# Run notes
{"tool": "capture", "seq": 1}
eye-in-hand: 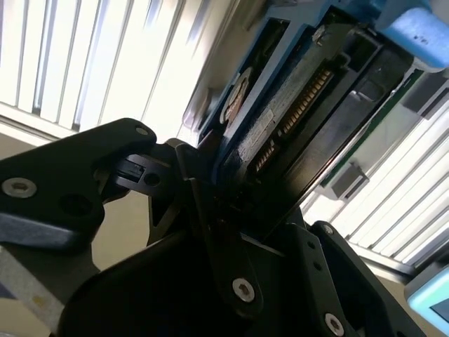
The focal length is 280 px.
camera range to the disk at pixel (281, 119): 0.098m
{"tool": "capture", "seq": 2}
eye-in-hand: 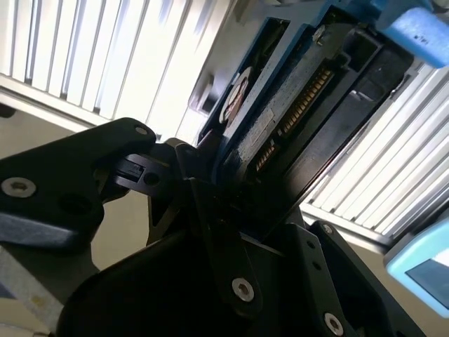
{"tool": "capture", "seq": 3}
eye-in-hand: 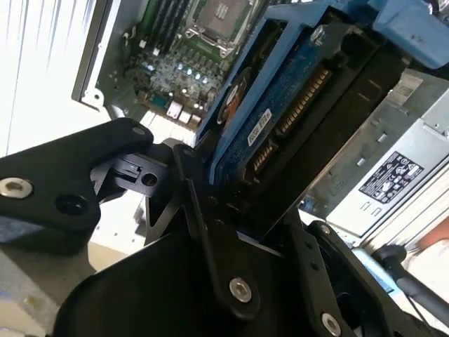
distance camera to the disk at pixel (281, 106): 0.095m
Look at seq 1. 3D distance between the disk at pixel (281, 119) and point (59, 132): 0.279m
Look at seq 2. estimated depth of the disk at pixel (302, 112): 0.093m
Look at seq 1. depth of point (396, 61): 0.077m
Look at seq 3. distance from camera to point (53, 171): 0.070m
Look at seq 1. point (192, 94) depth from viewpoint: 0.271m
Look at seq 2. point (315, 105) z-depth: 0.090m
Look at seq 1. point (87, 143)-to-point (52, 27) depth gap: 0.158m
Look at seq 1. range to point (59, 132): 0.294m
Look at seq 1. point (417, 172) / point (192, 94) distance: 0.269m
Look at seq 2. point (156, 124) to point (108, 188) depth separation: 0.255m
